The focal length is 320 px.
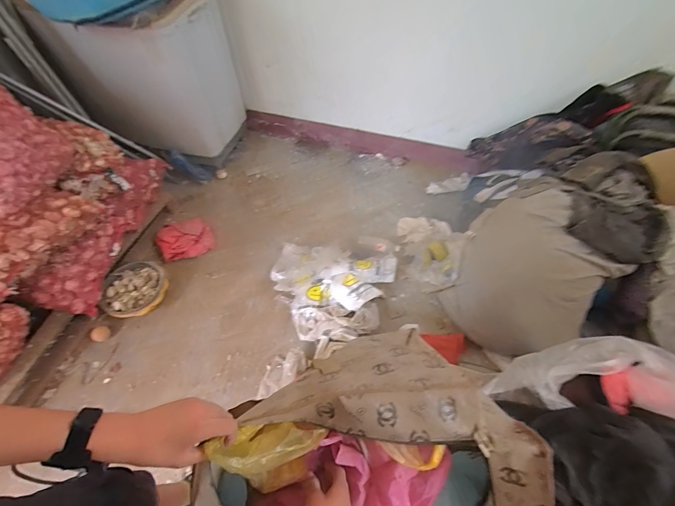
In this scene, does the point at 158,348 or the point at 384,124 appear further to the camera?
the point at 384,124

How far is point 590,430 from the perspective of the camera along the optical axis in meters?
0.738

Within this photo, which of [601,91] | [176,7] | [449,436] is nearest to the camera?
[449,436]

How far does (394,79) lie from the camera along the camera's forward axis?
1568mm

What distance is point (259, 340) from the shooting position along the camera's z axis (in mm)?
1458

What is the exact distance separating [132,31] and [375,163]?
1300 millimetres

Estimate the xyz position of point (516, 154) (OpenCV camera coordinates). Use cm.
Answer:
(83.8, -46.1, 149.1)

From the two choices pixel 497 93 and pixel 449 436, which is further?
pixel 497 93

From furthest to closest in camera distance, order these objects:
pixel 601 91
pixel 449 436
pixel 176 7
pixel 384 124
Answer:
pixel 384 124, pixel 601 91, pixel 176 7, pixel 449 436

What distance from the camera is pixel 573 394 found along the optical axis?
83.1cm

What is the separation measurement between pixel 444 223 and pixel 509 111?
62.3cm

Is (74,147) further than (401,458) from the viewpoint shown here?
Yes

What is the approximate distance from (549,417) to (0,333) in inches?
69.66

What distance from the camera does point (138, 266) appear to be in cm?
151.6

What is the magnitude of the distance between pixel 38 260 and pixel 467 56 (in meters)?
1.915

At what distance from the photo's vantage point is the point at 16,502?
442 millimetres

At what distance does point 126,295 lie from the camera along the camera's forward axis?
143.6 cm

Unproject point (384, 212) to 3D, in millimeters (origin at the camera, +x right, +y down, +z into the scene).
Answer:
(263, -230, 1799)

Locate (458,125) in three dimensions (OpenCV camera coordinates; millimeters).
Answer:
(644, -678, 1693)

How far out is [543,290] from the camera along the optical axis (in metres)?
1.195

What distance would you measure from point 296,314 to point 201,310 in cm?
46.5

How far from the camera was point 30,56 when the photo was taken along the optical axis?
1.506m

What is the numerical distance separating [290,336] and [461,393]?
3.469 ft
